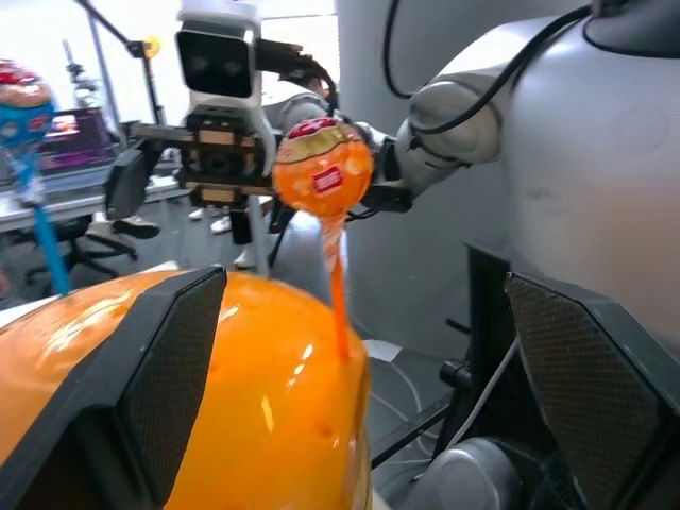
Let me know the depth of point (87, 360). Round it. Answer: It's roughly 7 cm from the lens.
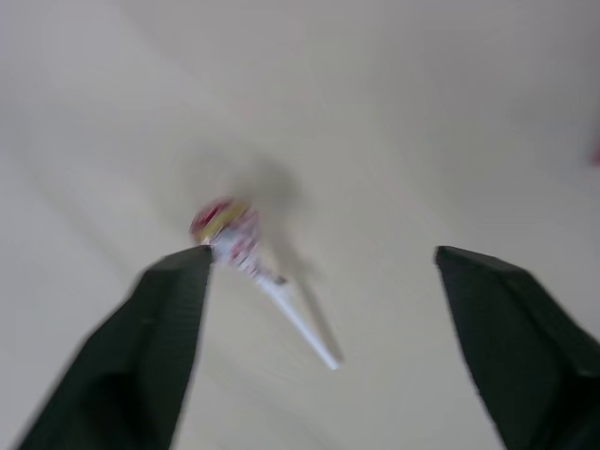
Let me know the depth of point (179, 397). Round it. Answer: It's roughly 8 cm from the lens.
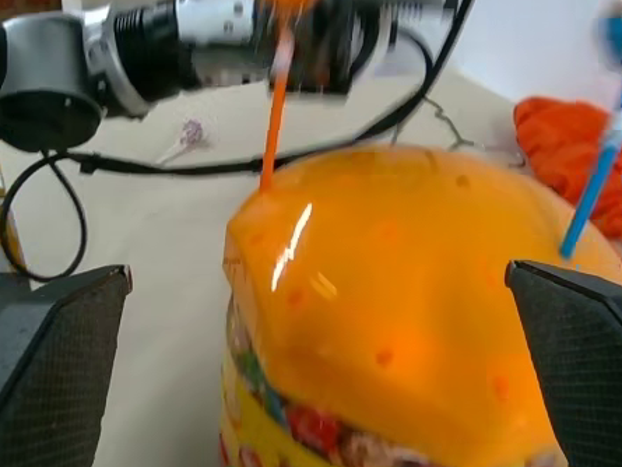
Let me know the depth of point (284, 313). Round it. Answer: It's roughly 16 cm from the lens.
